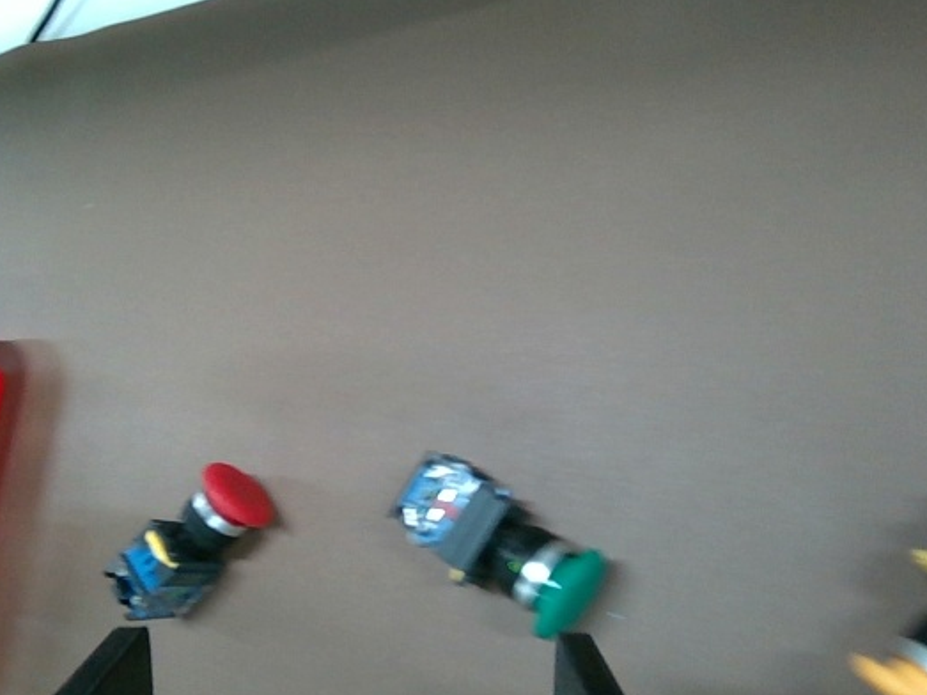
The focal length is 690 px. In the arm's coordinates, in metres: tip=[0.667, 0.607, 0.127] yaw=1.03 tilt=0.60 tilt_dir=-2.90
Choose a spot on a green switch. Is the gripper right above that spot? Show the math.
Green switch: at (516, 562)
Where the gripper would land: (514, 627)
Gap right in the image ~ 0.011 m
Gap up in the image ~ 0.024 m
Image right, in the arm's axes = (cos(yaw), sin(yaw)) = (cos(1.03), sin(1.03)) = (0.515, 0.857)
Image up, in the arm's axes = (-sin(yaw), cos(yaw)) = (-0.857, 0.515)
Move = gap right * image right + gap up * image up = 0.011 * (0.515, 0.857) + 0.024 * (-0.857, 0.515) = (-0.015, 0.022) m
Goal = tip + move = (0.667, 0.607) + (-0.015, 0.022) = (0.652, 0.629) m
Distance to move = sqrt((-0.015)**2 + 0.022**2) = 0.027 m
Lined up (within 0.02 m)? 0.027 >= 0.02, so no
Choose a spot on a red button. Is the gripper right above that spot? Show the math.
Red button: at (197, 527)
Where the gripper would land: (514, 627)
Gap right in the image ~ -0.138 m
Gap up in the image ~ 0.045 m
Image right, in the arm's axes = (cos(yaw), sin(yaw)) = (cos(1.03), sin(1.03)) = (0.515, 0.857)
Image up, in the arm's axes = (-sin(yaw), cos(yaw)) = (-0.857, 0.515)
Move = gap right * image right + gap up * image up = -0.138 * (0.515, 0.857) + 0.045 * (-0.857, 0.515) = (-0.110, -0.095) m
Goal = tip + move = (0.667, 0.607) + (-0.110, -0.095) = (0.557, 0.512) m
Distance to move = sqrt((-0.110)**2 + (-0.095)**2) = 0.145 m
Lined up (within 0.02 m)? 0.145 >= 0.02, so no
